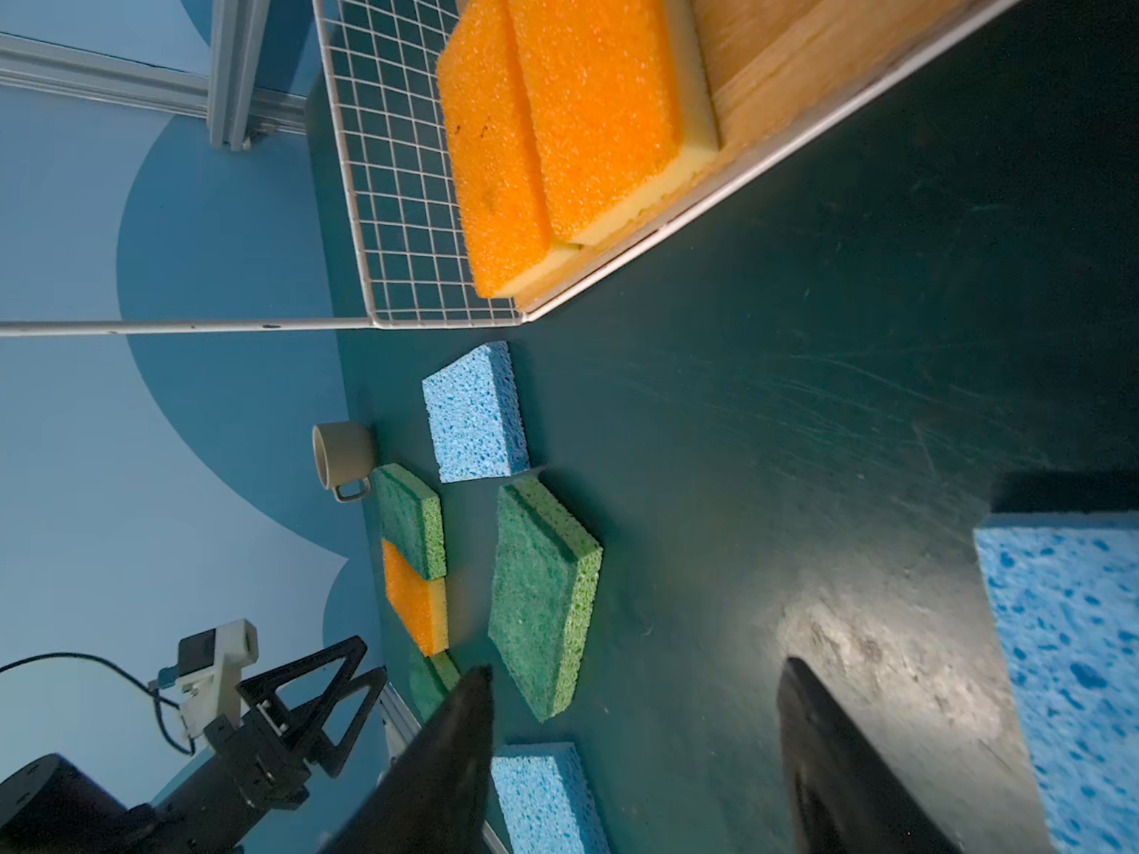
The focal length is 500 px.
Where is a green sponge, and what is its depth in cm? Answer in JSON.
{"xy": [549, 553], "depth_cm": 24.9}
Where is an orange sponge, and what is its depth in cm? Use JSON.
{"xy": [416, 596], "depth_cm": 44.6}
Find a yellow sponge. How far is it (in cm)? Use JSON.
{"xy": [609, 55], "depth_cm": 15.7}
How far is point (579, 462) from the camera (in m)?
0.256
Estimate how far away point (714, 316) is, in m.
0.180
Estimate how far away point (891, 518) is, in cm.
14.4
